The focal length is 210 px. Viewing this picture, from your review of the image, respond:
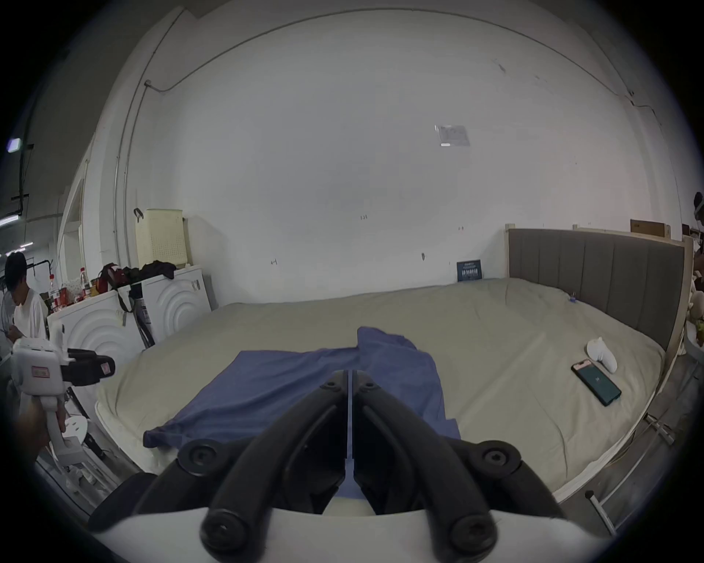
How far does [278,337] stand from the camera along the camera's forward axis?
774 mm

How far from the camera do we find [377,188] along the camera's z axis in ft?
3.924

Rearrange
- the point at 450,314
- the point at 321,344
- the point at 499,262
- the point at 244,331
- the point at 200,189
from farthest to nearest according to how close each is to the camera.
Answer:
the point at 200,189 > the point at 499,262 > the point at 244,331 > the point at 450,314 > the point at 321,344

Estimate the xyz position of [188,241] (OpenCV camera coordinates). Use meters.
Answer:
(-1.403, -0.346, 1.406)

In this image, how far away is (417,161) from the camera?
113.1cm

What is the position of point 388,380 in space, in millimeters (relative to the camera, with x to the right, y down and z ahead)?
(80, 220, 428)

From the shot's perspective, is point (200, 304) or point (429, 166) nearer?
point (429, 166)

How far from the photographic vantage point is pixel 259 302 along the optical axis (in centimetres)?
144.2

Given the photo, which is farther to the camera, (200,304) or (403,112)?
(200,304)

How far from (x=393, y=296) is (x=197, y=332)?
107.8 centimetres

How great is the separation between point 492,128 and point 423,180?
0.734 meters

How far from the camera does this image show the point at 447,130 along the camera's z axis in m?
1.051

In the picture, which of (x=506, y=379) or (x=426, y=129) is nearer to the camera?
(x=506, y=379)

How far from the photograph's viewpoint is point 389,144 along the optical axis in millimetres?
1125

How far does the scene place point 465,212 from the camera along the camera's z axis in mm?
1164

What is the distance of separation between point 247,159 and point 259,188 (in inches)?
10.82

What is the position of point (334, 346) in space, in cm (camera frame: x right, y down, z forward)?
(-5.7, 21.2, 65.9)

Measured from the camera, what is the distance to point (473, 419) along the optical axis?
0.956 ft

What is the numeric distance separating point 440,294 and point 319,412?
106.9cm

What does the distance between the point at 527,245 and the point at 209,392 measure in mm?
1522

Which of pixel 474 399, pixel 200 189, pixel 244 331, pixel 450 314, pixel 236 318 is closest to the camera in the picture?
pixel 474 399

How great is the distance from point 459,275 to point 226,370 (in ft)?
4.420

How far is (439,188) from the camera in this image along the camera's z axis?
1.152 m
